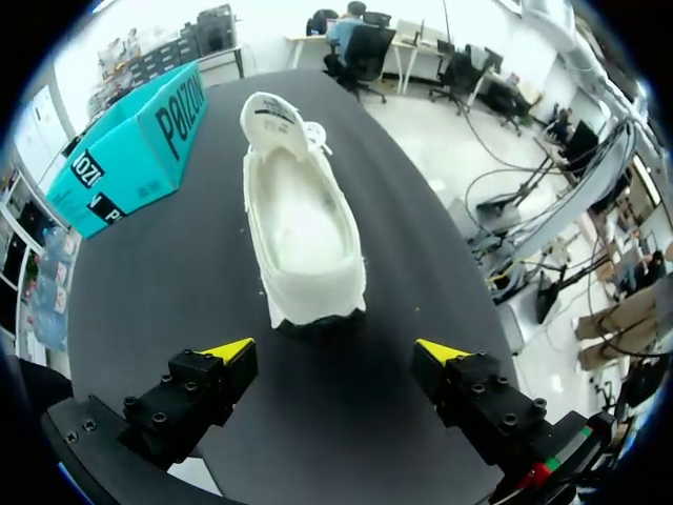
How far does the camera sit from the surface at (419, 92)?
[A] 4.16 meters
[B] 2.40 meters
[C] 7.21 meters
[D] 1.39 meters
B
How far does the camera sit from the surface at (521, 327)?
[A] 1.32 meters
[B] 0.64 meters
B
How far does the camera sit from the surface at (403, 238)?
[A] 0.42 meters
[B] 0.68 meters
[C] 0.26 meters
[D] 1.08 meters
C
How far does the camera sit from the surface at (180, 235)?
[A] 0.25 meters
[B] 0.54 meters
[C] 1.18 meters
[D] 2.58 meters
A
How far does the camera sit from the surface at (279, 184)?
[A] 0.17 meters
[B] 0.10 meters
A
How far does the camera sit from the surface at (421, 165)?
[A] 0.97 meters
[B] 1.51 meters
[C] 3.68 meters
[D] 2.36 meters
B
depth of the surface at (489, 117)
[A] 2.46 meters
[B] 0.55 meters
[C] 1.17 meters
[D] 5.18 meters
A
